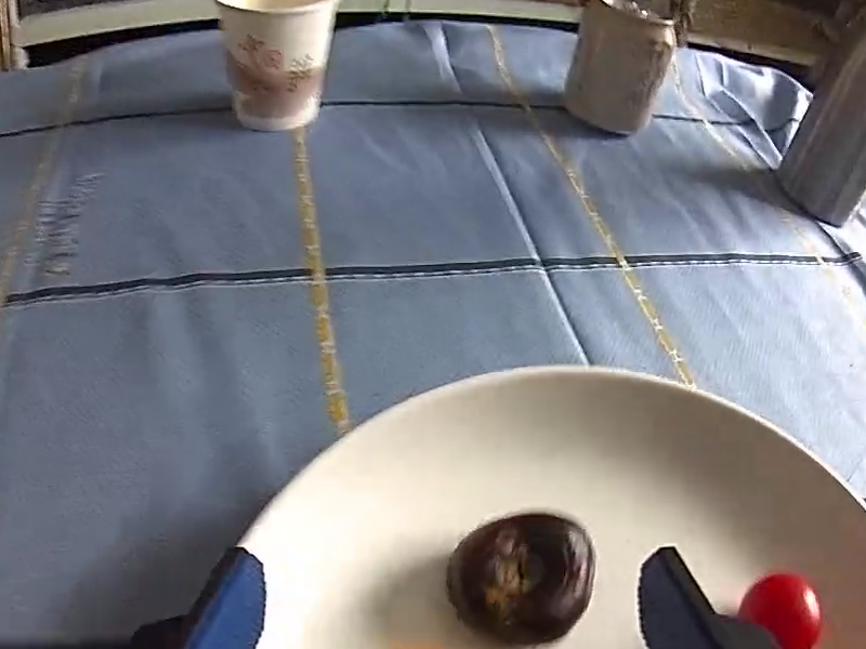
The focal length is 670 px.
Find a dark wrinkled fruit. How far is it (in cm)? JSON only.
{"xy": [521, 575], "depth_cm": 19.3}
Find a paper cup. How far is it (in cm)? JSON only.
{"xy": [279, 48], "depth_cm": 32.8}
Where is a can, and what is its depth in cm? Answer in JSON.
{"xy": [618, 58], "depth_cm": 38.7}
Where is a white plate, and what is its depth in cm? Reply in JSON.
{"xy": [353, 502], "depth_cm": 20.1}
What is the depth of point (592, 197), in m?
0.377
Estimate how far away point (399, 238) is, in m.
0.326
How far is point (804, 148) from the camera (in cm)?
40.6
